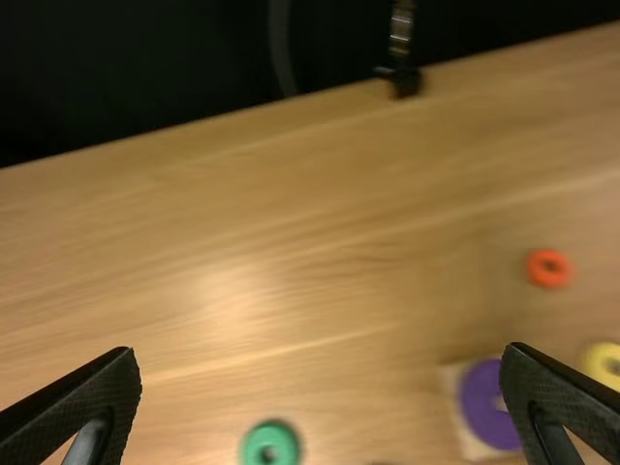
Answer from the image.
Give the depth of the point at column 516, row 197 relative to the camera.
~45.8 cm.
Check whether the point at column 158, row 188 lies at a greater depth than the point at column 443, row 322.
Yes.
Is the point at column 239, row 233 farther from the camera than the point at column 113, row 384, or is it the other way around?
The point at column 239, row 233.
What distance separates the point at column 266, row 26 from the camera?
~55.7 cm.
